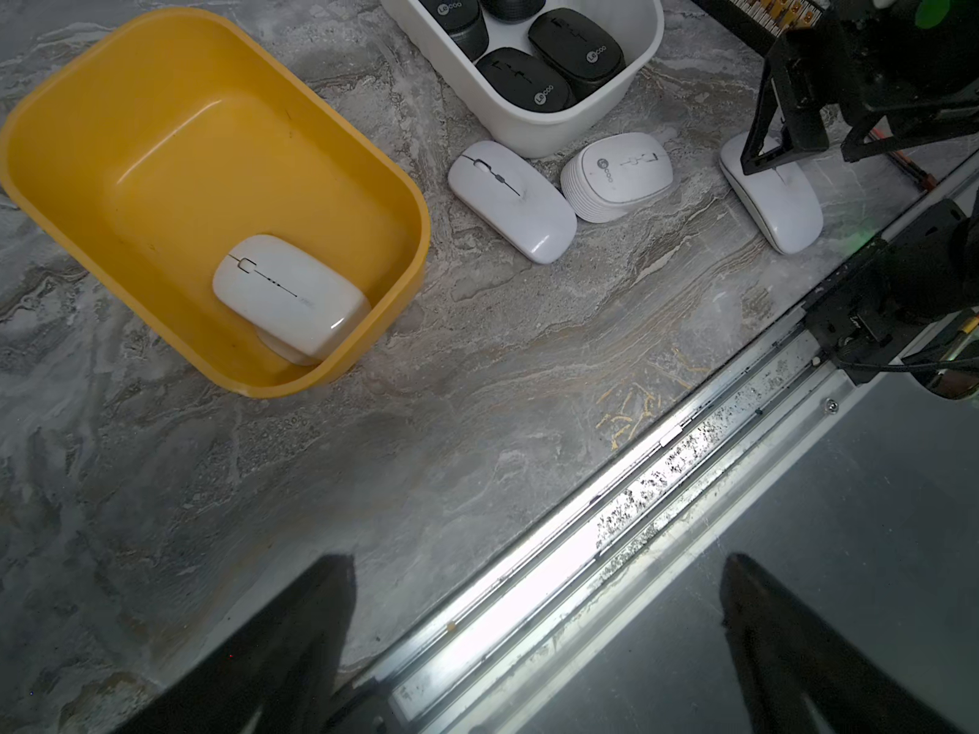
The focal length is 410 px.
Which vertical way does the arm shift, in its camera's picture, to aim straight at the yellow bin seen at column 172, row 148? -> up
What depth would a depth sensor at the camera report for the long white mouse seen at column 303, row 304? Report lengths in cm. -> 27.7 centimeters
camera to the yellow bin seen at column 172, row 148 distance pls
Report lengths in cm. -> 31.7 centimeters
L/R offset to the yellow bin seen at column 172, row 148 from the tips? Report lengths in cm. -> left: 28.2 centimeters
